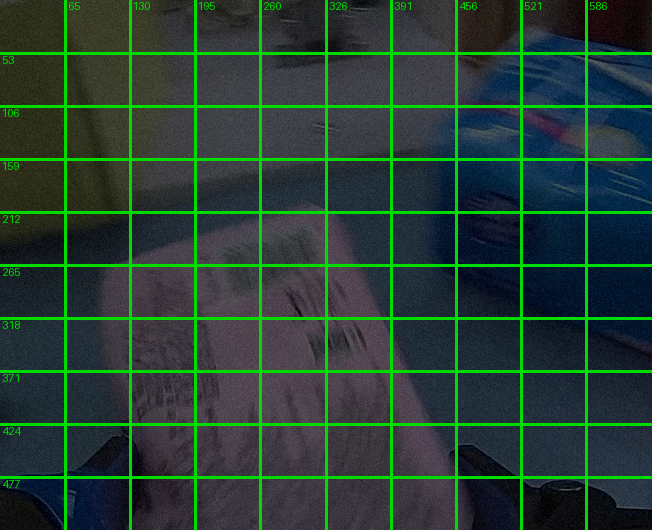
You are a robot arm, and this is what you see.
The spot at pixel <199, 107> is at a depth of 30.1 cm.
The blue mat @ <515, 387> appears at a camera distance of 17.8 cm.
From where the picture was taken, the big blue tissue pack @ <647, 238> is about 15.4 cm away.
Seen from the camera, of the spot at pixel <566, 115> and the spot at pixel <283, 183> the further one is the spot at pixel <283, 183>.
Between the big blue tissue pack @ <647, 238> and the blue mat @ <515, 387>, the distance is 5.6 cm.
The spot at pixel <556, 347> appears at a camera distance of 18.8 cm.
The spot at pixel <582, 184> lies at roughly 16.1 cm from the camera.
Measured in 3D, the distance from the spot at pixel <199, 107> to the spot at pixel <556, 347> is 19.8 cm.
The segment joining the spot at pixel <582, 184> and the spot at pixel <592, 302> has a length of 3.7 cm.
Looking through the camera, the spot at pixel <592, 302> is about 17.7 cm away.
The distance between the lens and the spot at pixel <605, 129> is 17.1 cm.
